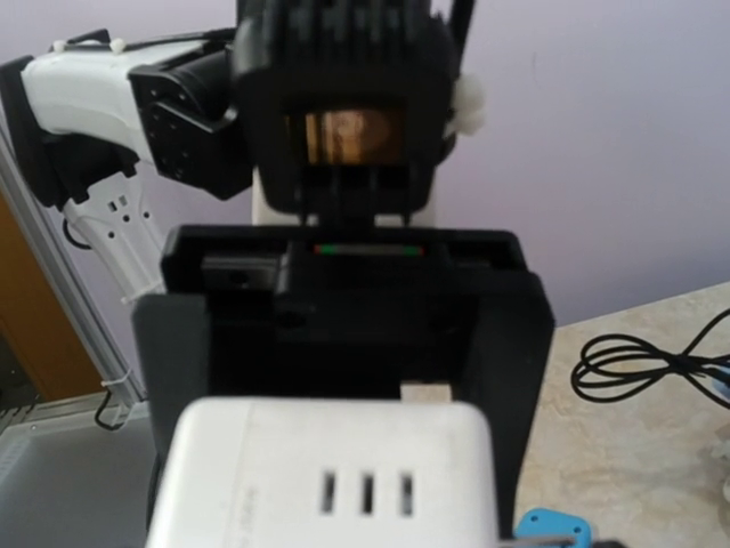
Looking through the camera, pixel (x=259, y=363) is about 142mm away.
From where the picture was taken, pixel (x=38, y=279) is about 1442mm away.
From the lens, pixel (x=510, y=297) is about 139mm away.
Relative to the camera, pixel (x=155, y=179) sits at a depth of 655mm.
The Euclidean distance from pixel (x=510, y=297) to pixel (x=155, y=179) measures 596mm.
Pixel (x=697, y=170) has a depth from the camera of 620mm.
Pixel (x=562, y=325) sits 667mm from the camera.
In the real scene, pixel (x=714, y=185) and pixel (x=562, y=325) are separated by 252mm, point to point.
